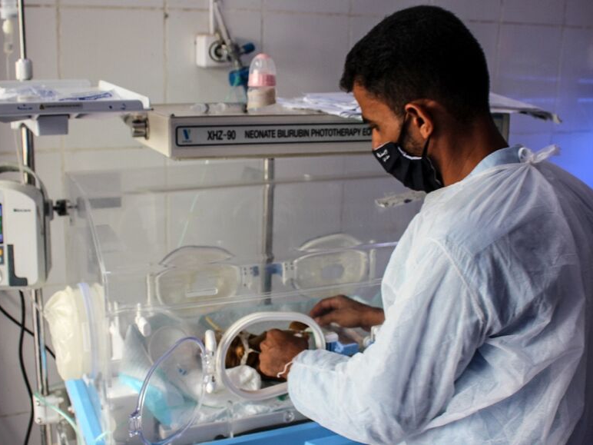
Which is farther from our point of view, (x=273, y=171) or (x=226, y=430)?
(x=273, y=171)

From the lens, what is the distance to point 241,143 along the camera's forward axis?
1427 millimetres

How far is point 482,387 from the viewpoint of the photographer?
102 cm

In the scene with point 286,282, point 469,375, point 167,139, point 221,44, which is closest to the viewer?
point 469,375

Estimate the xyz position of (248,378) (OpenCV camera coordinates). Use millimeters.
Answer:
(-97, 315, 1442)

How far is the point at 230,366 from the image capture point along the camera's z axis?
57.7 inches

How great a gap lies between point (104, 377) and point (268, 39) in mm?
1160

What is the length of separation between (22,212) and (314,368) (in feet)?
2.31

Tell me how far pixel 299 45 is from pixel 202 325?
105 cm

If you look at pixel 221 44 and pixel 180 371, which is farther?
pixel 221 44

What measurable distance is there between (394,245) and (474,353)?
2.43 feet

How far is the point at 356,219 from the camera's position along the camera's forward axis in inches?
74.0

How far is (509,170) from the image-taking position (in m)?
1.05

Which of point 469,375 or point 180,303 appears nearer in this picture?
point 469,375

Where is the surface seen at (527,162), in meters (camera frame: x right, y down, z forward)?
(0.35, -0.09, 1.08)

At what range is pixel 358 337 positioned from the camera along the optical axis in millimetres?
1572

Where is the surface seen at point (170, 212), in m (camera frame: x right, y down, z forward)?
(-0.32, -0.03, 1.82)

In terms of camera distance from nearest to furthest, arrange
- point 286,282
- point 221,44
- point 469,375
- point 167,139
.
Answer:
point 469,375
point 167,139
point 286,282
point 221,44

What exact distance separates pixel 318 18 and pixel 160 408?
51.4 inches

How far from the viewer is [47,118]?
1278 mm

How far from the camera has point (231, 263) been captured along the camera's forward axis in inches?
62.7

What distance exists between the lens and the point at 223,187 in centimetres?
192

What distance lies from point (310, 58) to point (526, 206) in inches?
51.4
